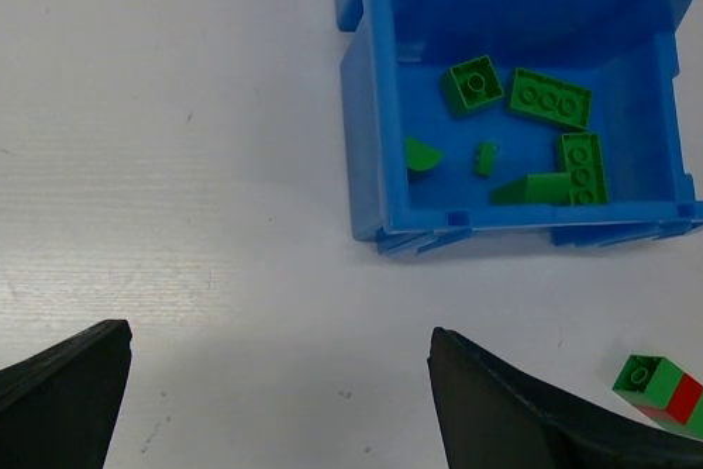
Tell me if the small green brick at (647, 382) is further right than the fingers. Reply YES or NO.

YES

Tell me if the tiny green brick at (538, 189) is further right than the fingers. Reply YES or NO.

YES

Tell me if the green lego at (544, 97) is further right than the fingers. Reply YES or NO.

YES

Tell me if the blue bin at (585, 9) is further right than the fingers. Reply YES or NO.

YES

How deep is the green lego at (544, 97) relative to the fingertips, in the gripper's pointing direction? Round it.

28cm

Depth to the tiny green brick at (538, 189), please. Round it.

36cm

